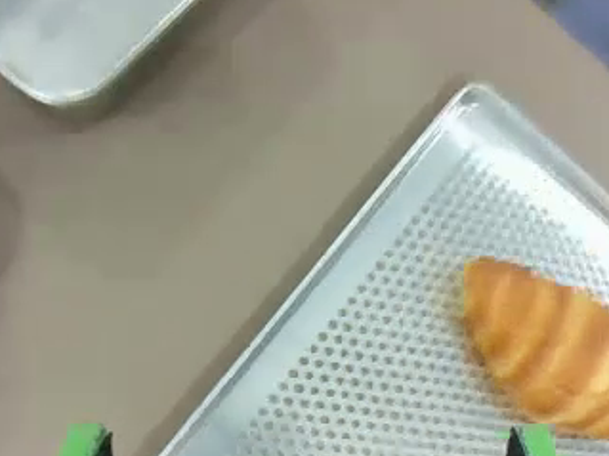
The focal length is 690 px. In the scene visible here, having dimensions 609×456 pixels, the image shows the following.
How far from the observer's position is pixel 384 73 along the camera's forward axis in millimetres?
388

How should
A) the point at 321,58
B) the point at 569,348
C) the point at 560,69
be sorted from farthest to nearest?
the point at 560,69
the point at 321,58
the point at 569,348

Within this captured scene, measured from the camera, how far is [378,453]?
34.9cm

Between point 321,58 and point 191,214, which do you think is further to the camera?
point 321,58

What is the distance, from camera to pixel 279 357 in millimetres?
348

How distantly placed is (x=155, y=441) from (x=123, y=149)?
15.2 centimetres

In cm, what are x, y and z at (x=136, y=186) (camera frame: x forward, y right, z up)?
(35.4, -8.8, 2.2)

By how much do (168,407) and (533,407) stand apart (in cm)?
18.8

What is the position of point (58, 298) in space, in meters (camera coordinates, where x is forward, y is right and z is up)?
(0.337, -0.126, -0.036)

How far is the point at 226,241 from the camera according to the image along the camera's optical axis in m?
0.357

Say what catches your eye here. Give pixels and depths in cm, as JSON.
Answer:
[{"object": "tray", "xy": [407, 340], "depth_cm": 36.2}]

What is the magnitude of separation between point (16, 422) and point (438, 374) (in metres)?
0.223

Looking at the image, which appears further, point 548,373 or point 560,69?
point 560,69

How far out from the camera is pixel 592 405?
0.328m

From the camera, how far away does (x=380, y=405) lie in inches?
13.90

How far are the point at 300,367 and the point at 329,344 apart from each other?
19 mm

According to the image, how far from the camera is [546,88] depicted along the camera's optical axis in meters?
0.406

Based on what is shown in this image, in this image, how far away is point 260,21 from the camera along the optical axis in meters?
0.381
